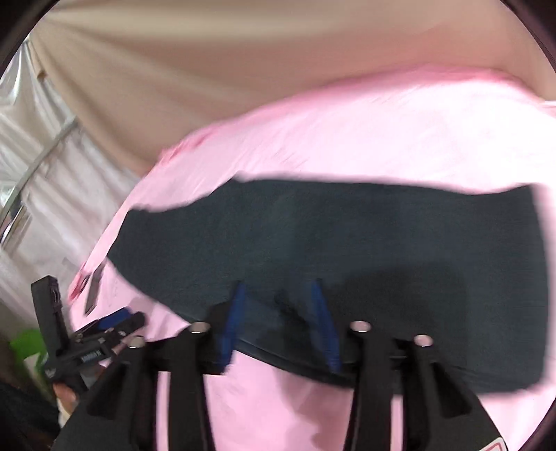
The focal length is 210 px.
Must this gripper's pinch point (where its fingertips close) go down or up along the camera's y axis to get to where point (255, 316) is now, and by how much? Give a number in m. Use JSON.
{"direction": "down", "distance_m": 0.036}

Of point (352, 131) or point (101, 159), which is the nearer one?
point (352, 131)

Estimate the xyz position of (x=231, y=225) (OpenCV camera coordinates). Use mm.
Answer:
(-57, -7, 259)

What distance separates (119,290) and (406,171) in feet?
1.706

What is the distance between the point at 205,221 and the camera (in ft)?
0.959

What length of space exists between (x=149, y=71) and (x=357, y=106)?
0.537 m

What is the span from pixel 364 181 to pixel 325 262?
0.094 meters

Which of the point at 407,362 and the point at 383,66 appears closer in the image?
the point at 407,362

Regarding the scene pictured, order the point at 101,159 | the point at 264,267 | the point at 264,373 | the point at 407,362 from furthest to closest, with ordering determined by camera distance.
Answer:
the point at 101,159 → the point at 264,267 → the point at 264,373 → the point at 407,362

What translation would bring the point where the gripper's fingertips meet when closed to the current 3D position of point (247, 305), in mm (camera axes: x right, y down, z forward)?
(-27, 29, 53)

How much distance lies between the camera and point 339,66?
328 millimetres

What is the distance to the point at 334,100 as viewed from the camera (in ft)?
1.273

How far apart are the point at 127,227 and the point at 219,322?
44.8cm

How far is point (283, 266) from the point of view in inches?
7.46

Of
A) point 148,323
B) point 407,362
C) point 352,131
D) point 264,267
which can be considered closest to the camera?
point 407,362

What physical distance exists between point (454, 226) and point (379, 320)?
100 mm

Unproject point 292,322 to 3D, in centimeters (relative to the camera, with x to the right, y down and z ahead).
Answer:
(1.2, 7.0, 15.5)

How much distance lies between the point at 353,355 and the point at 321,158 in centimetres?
27.3

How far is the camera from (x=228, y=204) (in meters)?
0.285

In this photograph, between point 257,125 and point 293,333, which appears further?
point 257,125

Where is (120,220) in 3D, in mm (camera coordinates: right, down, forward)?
(-578, -41, 635)

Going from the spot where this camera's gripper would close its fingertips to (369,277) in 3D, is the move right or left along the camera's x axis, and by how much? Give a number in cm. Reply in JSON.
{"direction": "right", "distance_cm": 6.8}

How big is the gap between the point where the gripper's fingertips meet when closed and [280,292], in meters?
0.048

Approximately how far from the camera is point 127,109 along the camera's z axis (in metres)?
0.517

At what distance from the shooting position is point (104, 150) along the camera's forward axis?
657 mm

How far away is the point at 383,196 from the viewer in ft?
0.587

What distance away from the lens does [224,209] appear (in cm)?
28.5
